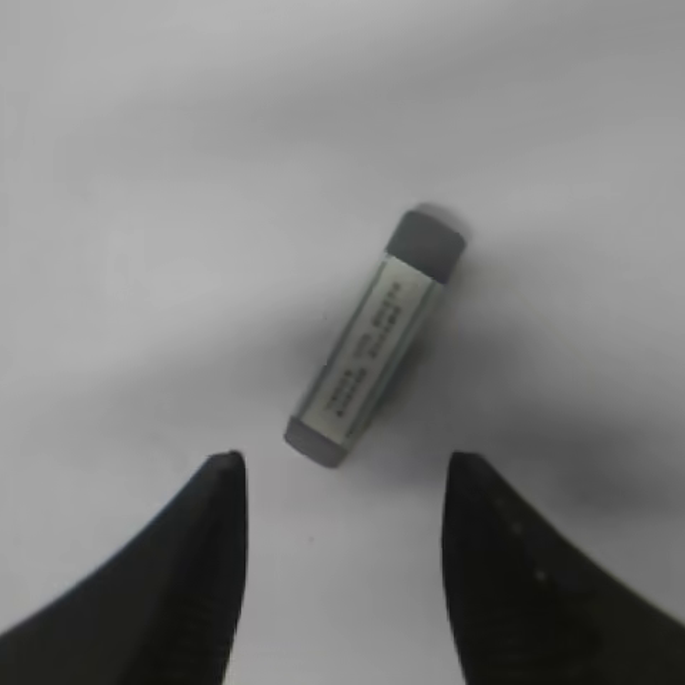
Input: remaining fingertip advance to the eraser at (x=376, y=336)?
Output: about 0.041 meters
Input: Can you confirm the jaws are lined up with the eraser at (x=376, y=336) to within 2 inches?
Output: yes
